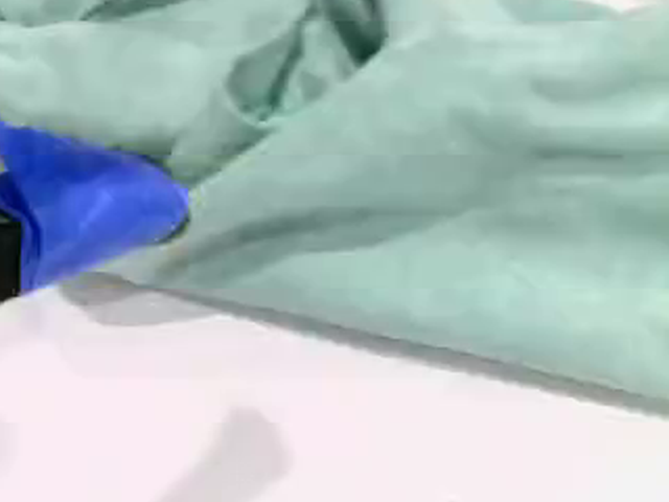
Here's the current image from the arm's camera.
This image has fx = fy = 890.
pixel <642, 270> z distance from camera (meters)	0.199
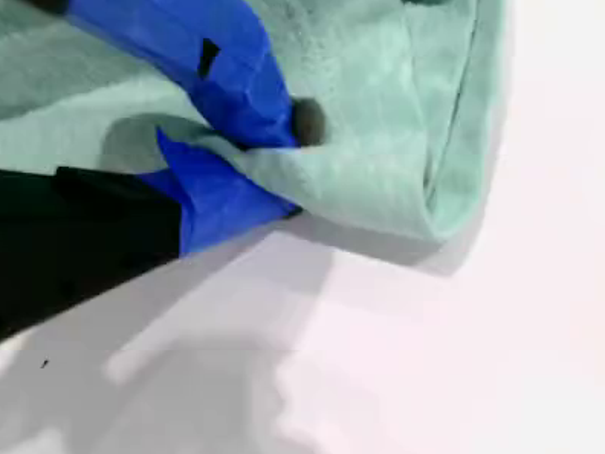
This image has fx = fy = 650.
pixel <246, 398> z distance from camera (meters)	0.148
